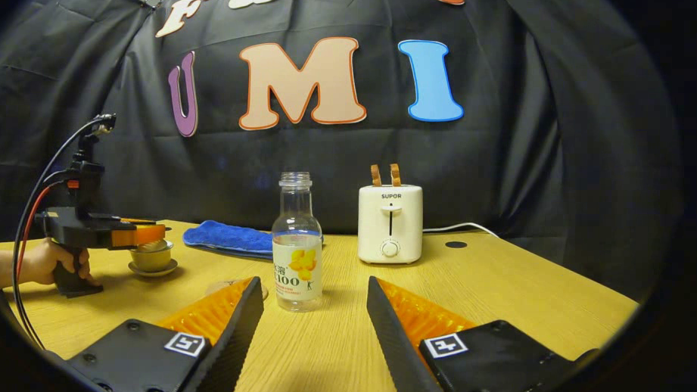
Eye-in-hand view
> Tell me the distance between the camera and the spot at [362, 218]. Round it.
The estimated depth of the spot at [362, 218] from the camera is 44 cm.
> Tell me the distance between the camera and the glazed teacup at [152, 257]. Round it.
The estimated depth of the glazed teacup at [152, 257] from the camera is 25 cm.
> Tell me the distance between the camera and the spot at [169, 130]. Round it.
The estimated depth of the spot at [169, 130] from the camera is 58 cm.
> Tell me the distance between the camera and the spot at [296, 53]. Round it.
The estimated depth of the spot at [296, 53] from the camera is 53 cm.
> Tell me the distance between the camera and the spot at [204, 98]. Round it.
The estimated depth of the spot at [204, 98] from the camera is 57 cm.
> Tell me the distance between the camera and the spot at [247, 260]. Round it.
The estimated depth of the spot at [247, 260] from the camera is 42 cm.
